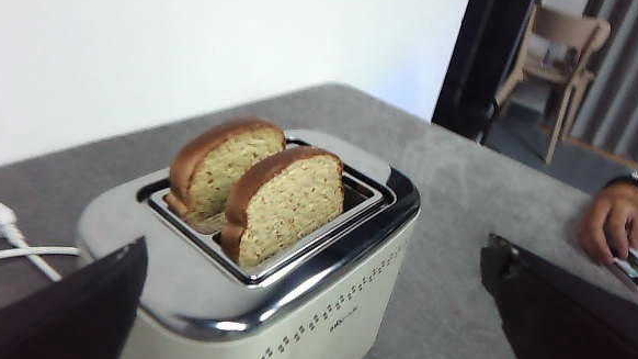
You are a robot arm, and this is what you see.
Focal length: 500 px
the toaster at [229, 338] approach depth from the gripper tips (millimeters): 95
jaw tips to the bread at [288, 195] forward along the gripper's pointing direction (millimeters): 183
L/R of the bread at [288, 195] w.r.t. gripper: left
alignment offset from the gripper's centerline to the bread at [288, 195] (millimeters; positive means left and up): 19, -71
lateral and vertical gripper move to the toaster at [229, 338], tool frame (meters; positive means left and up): 0.05, -0.11
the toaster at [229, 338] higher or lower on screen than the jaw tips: lower
